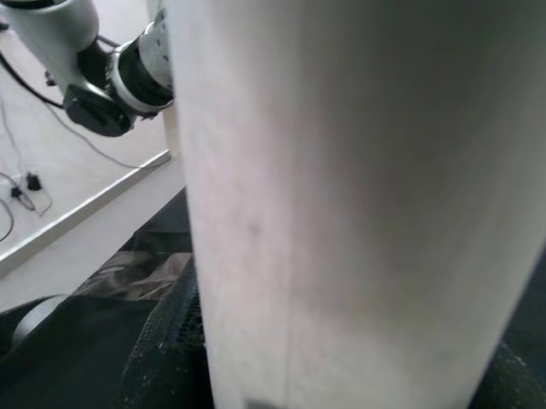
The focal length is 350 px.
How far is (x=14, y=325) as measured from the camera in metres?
0.208

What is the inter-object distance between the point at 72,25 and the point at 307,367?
34.8 cm

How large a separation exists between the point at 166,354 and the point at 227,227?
0.092 feet

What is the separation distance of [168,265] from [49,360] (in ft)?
0.289

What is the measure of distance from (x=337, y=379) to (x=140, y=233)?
0.254 m

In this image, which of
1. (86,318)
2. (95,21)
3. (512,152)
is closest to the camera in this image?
(512,152)

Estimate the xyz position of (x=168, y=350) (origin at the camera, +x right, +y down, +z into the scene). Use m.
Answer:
(-0.020, 0.028, 0.064)

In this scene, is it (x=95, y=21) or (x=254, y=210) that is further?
(x=95, y=21)

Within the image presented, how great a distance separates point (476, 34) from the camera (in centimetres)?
3.9

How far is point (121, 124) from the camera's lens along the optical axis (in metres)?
0.350

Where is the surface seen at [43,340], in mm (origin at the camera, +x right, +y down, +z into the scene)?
(-131, 80, 196)

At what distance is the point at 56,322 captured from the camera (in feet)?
0.678

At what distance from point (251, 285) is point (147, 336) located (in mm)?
25

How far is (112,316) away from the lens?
211 millimetres

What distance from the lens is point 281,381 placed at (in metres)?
0.063

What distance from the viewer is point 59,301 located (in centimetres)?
22.6

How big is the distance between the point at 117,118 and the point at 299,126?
1.135ft

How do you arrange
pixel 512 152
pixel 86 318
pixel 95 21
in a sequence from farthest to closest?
1. pixel 95 21
2. pixel 86 318
3. pixel 512 152

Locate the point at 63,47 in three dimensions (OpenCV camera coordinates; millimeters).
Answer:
(-187, -136, 307)

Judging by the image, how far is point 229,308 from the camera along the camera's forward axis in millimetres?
62

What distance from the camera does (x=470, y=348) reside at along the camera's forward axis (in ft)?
0.200

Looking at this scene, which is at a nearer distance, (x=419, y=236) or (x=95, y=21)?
(x=419, y=236)

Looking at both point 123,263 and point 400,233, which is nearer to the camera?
point 400,233
